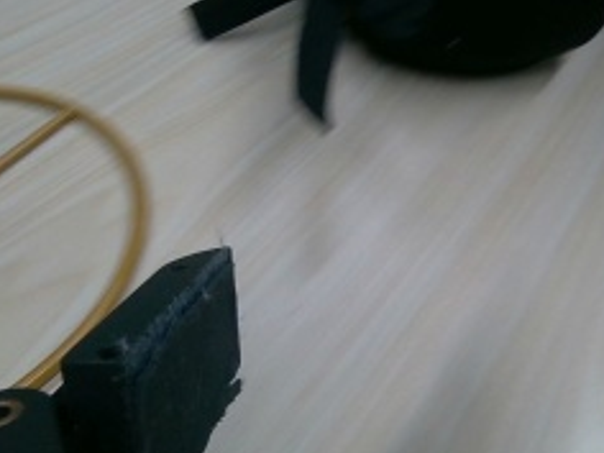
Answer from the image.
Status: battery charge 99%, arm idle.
**What's the range from the camera to the point seen at (x=482, y=1)? Round it. Say it as you would aloud.**
twenty-three centimetres

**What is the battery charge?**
The battery charge is 99%.

**Let me know how far beyond the spot at (x=44, y=359) the spot at (x=93, y=198) sits along the viewing direction. Round it. Say it as you would aloud.**
four centimetres

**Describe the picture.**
A blurry close view of a pale wood-grain surface with a thin golden-brown hoop at the left, a dark object with flat strips at the top, and a dark gripper part at the lower left.

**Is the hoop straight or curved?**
The hoop is curved.

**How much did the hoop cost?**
The photo can't show that.

**How far from the camera would you say the spot at (x=287, y=106) is? Round it. Say it as you would aloud.**
twenty-five centimetres

